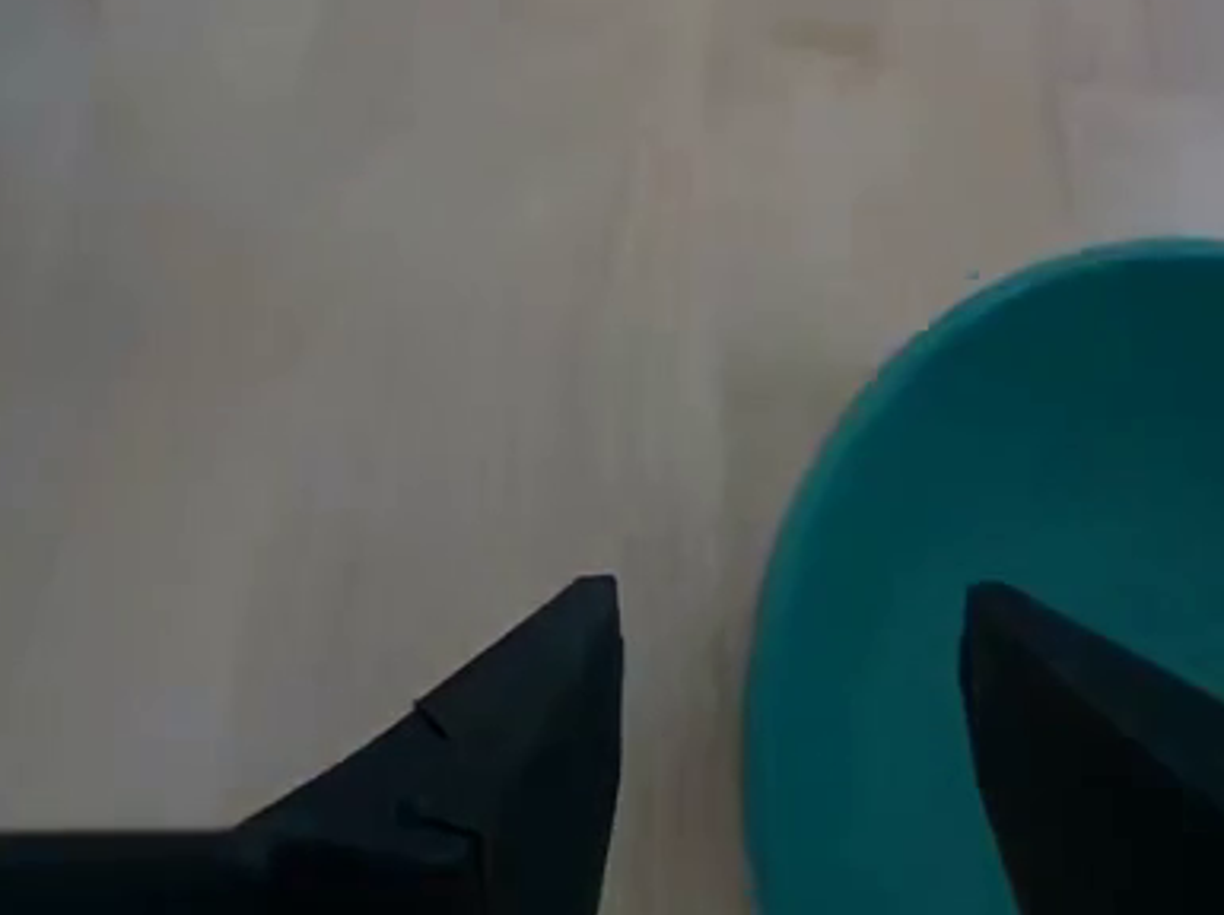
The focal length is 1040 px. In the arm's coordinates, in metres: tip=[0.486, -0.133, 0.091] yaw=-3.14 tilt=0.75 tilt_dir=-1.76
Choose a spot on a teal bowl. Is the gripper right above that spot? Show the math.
Teal bowl: pixel (1193, 433)
Where the gripper would land: (738, 661)
Gap right in the image ≈ 0.088 m
Gap up in the image ≈ 0.047 m
Image right, in the arm's axes = (cos(yaw), sin(yaw)) = (cos(-3.14), sin(-3.14)) = (-1.000, -0.002)
Image up, in the arm's axes = (-sin(yaw), cos(yaw)) = (0.002, -1.000)
Move = gap right · image right + gap up · image up = 0.088 · (-1.000, -0.002) + 0.047 · (0.002, -1.000) = (-0.088, -0.047) m
New position = tip + move = (0.486, -0.133) + (-0.088, -0.047) = (0.398, -0.180) m
Length of the move = √((-0.088)² + (-0.047)²) = 0.100 m
Lined up (within 0.02 m)? 0.100 ≥ 0.02, so no
